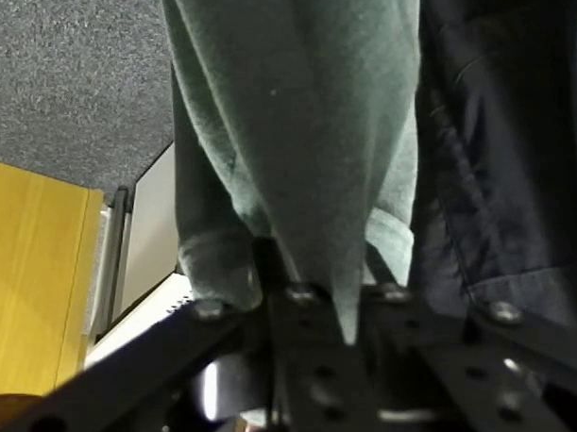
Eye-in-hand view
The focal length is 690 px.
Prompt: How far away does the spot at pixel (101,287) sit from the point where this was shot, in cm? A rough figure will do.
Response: 227 centimeters

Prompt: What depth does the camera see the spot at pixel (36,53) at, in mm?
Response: 1963 millimeters

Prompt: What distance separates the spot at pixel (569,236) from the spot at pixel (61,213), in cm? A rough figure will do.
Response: 226 centimeters

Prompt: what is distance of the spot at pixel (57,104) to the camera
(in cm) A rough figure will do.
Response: 214 centimeters

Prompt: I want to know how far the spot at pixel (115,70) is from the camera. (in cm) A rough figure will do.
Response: 201 centimeters

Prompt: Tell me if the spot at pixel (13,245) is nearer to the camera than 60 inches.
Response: no

